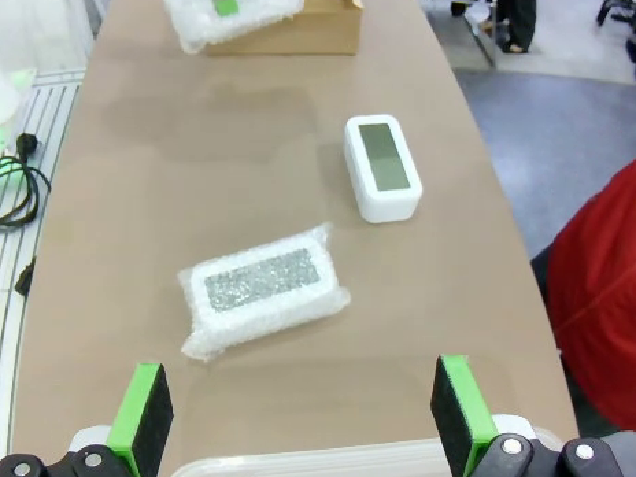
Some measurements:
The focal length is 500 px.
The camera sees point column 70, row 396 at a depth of 45.0 cm.
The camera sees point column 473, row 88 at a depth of 216.7 cm.
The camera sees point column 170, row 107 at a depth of 68.3 cm.
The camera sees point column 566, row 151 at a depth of 202.2 cm.
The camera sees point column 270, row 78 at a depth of 72.9 cm.
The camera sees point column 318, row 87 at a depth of 72.6 cm.
